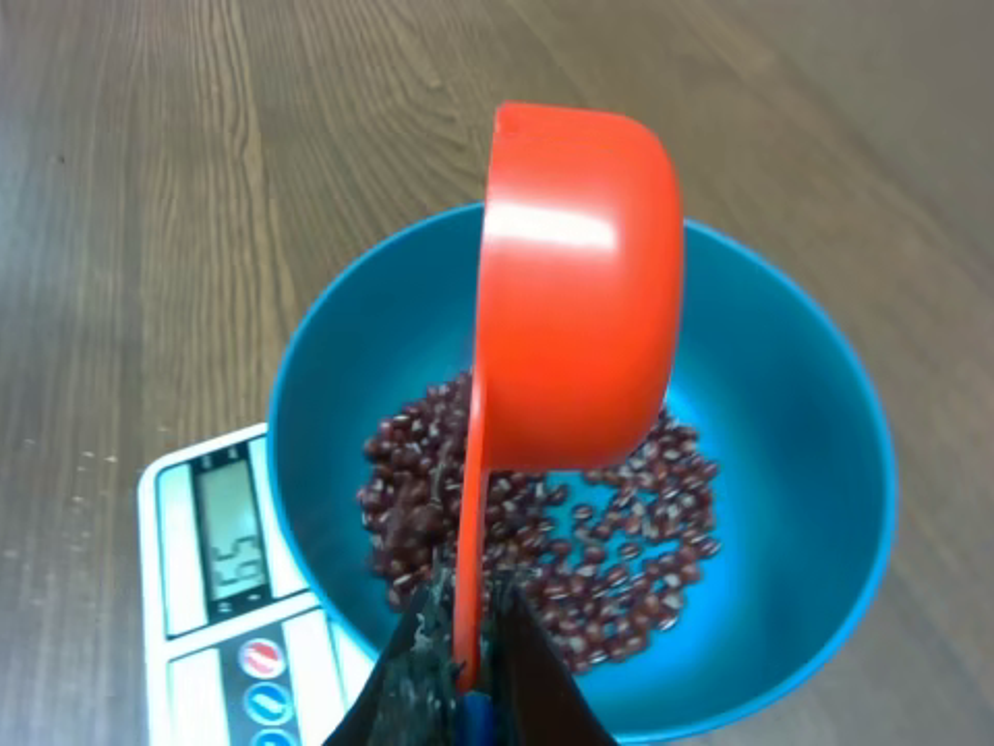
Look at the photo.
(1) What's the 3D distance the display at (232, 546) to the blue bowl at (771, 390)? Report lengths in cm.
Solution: About 20 centimeters
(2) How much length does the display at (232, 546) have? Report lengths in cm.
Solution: About 5 centimeters
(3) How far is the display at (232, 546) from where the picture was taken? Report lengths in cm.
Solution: About 24 centimeters
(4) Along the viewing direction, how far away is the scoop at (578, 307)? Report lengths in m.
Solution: About 0.09 meters
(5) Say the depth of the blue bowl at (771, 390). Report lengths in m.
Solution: About 0.22 meters
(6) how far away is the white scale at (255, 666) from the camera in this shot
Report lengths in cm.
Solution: About 22 centimeters
